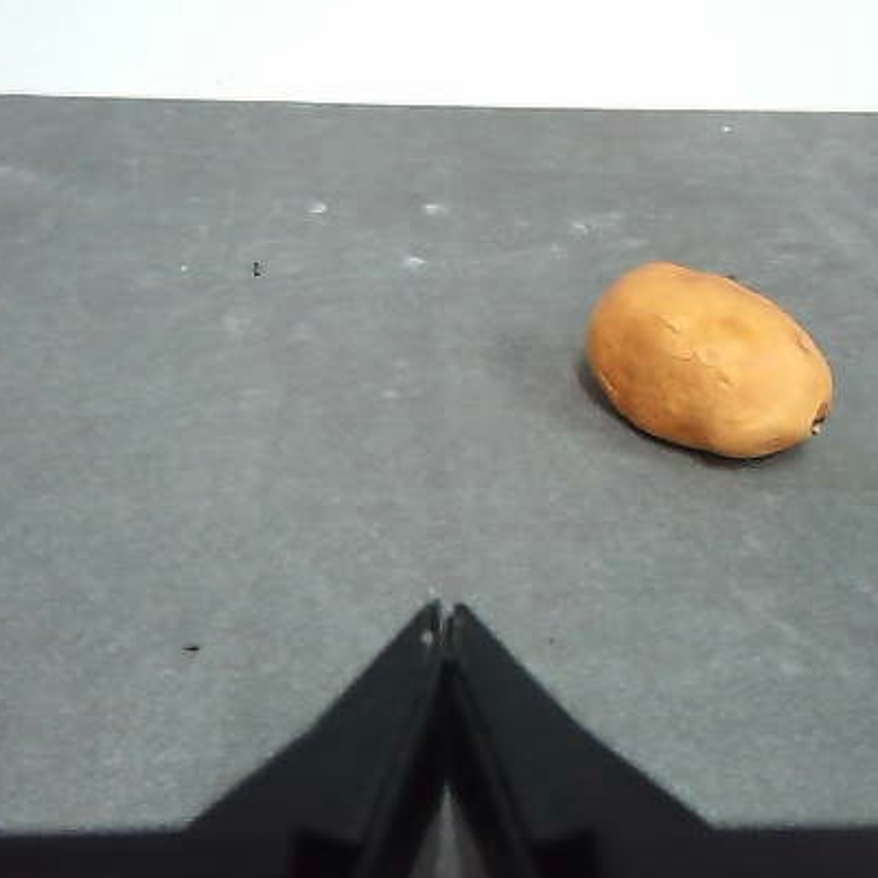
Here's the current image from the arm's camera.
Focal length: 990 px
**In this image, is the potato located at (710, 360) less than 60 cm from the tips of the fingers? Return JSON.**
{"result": true}

